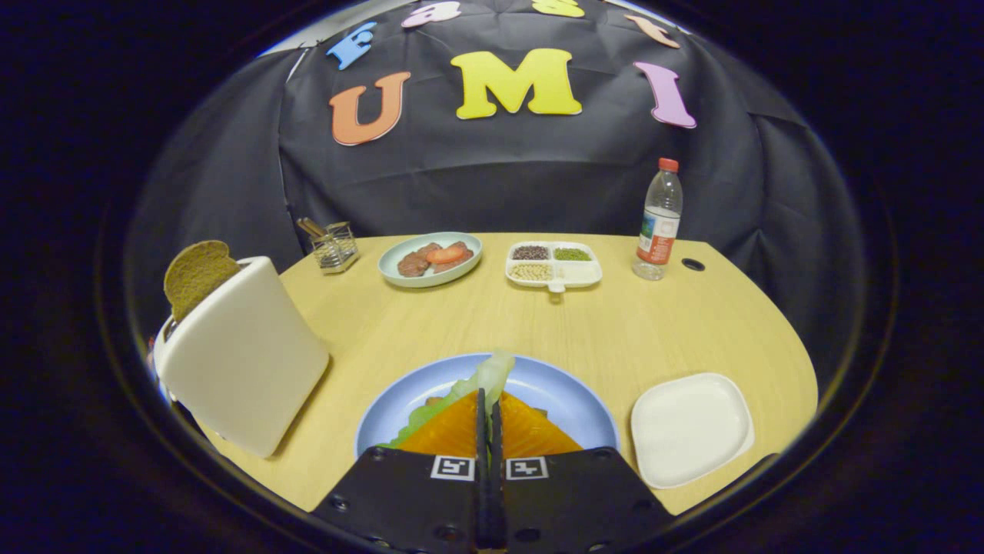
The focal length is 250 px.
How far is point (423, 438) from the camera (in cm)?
8.0
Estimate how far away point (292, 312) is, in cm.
18.6
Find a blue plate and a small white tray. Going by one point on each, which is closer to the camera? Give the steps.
Blue plate: at (541, 383), depth: about 20.3 cm
Small white tray: at (572, 274), depth: about 39.2 cm
Comparison: 20.3 < 39.2
Closer to the camera: blue plate
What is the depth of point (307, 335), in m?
0.204
